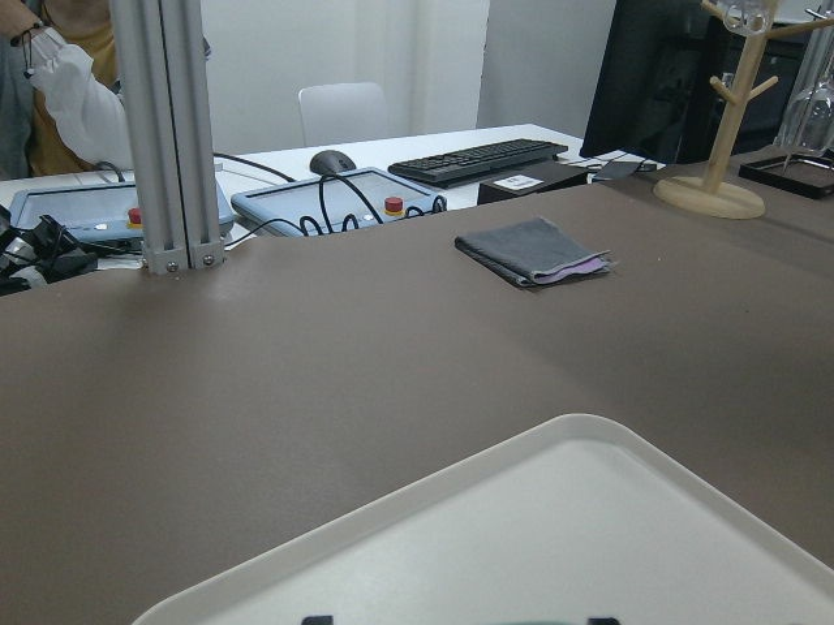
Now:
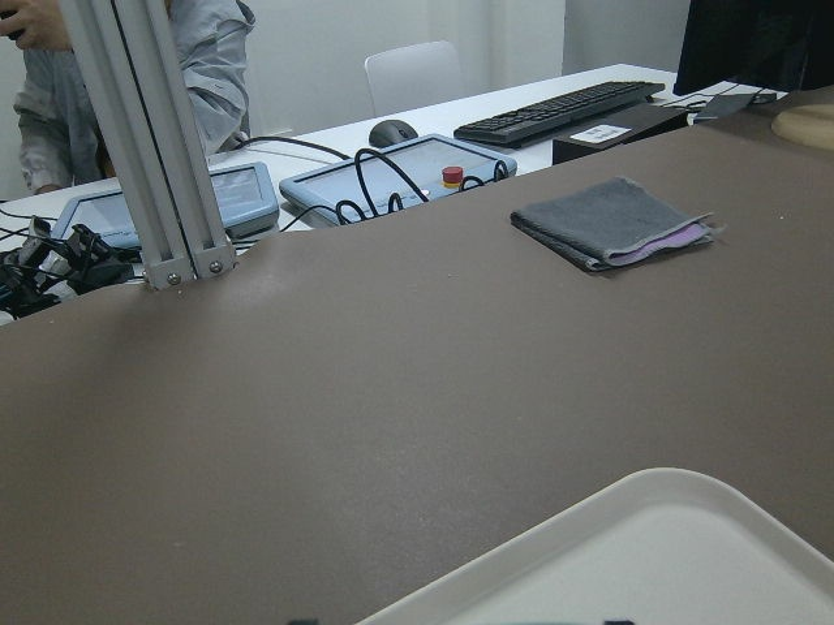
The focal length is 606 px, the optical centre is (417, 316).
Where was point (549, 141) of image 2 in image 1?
[474, 184]
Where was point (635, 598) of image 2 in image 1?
[562, 492]
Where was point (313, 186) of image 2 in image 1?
[264, 203]
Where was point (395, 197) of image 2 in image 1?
[350, 217]
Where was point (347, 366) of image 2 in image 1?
[336, 343]
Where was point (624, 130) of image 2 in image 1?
[538, 182]
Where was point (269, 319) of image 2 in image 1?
[262, 305]
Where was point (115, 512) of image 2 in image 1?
[164, 437]
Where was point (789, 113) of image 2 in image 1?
[666, 181]
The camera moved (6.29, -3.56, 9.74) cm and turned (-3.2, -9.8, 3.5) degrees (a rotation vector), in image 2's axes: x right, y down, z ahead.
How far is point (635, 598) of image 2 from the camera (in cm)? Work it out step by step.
In image 1: (562, 492)
Lens distortion: small
Without the rotation = (562, 492) rotated by (3.2, 9.8, -3.5) degrees = (685, 452)
Shift in y = 452 - 598 = -146 px
Pixels from centre = 452 - 316 = 136 px
Depth = (focal length * move down - pixels from centre * move ahead) / shift = (606 * (-3.56) - 136 * 9.74) / (-146) = (-2157.36 - 1324.64) / (-146) = -3482 / (-146) = 23.8 cm
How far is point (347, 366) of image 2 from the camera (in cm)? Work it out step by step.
In image 1: (336, 343)
Lens distortion: small
Without the rotation = (336, 343) rotated by (3.2, 9.8, -3.5) degrees = (441, 311)
Shift in x = 441 - 347 = 94 px
Pixels from centre = 441 - 417 = 24 px
Depth = (focal length * move right - pixels from centre * move ahead) / shift = (606 * 6.29 - 24 * 9.74) / 94 = (3811.74 - 233.76) / 94 = 3577.98 / 94 = 38.1 cm
